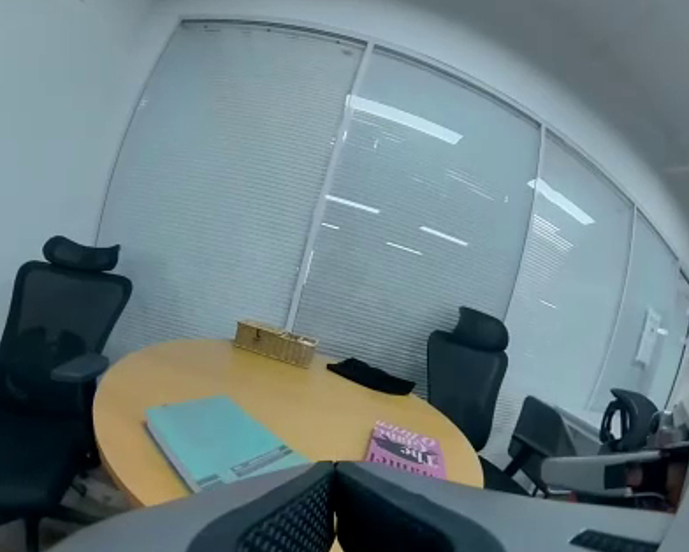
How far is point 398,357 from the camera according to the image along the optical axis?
3.985 feet

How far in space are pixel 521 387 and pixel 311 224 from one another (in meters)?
1.463

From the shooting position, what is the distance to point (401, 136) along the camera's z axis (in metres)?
1.240

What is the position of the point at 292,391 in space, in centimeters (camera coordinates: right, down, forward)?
(-14.0, 30.8, 65.9)

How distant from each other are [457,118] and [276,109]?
0.886m

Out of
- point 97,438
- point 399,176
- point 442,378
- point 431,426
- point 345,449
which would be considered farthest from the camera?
point 399,176

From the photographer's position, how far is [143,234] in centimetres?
106.3

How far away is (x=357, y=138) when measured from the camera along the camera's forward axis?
121.1 cm

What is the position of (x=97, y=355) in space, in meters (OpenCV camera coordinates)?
(-0.655, 0.180, 0.517)

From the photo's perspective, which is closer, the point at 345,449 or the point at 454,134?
the point at 345,449

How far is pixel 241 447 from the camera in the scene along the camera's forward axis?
319mm

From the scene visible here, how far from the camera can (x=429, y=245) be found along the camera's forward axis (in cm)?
124.7

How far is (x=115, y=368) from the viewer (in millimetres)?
464

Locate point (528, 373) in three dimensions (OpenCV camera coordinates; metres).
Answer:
(1.090, 0.522, 1.324)

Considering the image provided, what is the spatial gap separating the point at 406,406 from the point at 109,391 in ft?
2.669

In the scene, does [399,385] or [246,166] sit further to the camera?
[246,166]

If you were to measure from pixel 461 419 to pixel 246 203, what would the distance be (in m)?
1.374

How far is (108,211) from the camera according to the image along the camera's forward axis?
3.402ft

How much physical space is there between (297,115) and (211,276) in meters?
0.835

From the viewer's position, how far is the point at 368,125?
121.9 cm

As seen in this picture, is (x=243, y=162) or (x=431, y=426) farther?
(x=243, y=162)

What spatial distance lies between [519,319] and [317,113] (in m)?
1.450

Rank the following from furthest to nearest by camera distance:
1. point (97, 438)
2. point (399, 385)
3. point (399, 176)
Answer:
1. point (399, 176)
2. point (399, 385)
3. point (97, 438)
